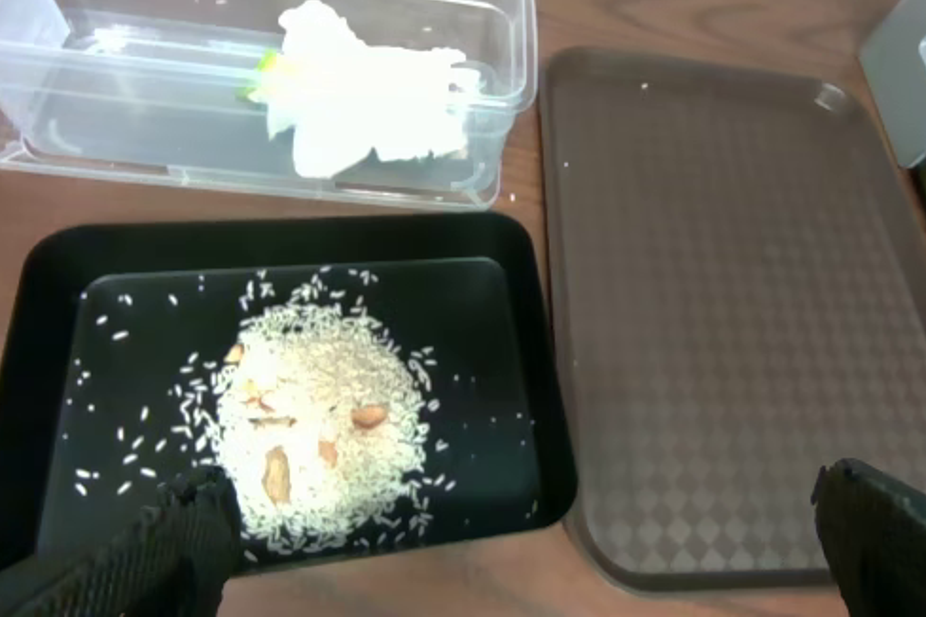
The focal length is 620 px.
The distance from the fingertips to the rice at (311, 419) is 10.4 in.
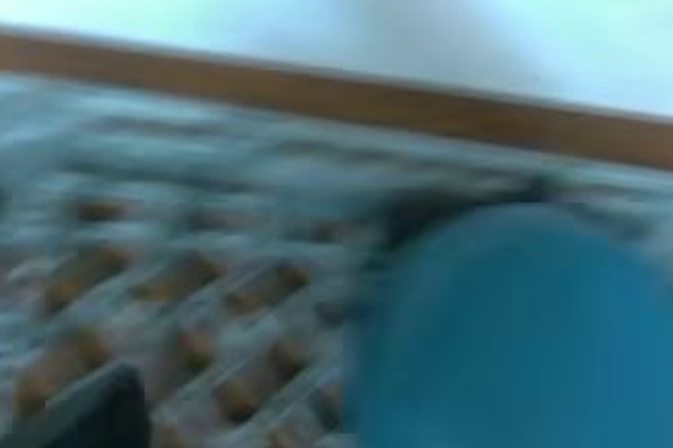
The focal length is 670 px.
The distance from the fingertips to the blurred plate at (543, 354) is 10.2 in.
